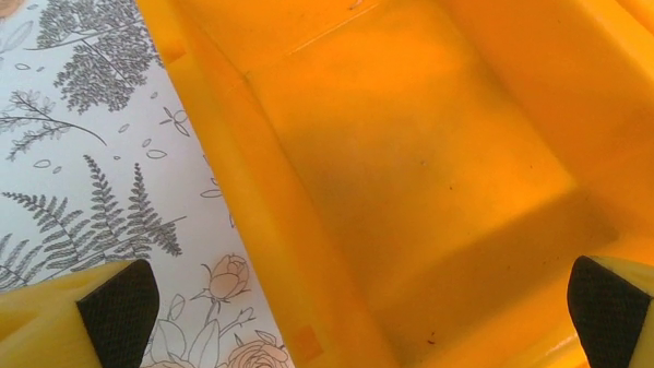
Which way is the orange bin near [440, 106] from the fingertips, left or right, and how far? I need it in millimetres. My estimate is 37mm right.
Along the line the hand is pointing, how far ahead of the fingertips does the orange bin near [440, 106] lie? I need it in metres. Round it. About 0.11m, forward only.
